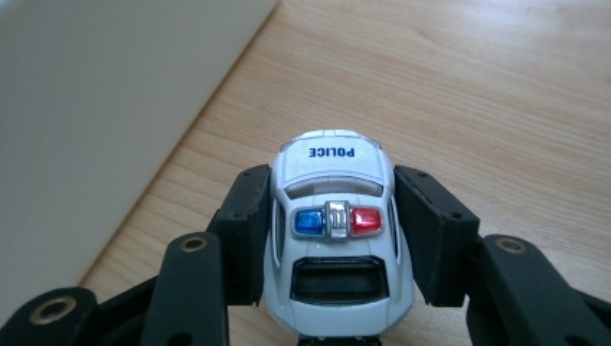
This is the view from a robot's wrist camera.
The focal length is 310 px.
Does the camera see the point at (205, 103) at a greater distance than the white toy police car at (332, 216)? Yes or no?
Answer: yes
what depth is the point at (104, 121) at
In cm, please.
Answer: Its depth is about 11.0 centimetres.
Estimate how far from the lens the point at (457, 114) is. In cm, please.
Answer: Close to 14.9 centimetres.
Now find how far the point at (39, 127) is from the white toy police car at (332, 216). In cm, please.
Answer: It's about 8.8 centimetres.
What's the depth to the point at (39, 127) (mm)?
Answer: Looks like 90 millimetres.
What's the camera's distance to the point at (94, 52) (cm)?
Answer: The point at (94, 52) sits about 9.6 centimetres away.
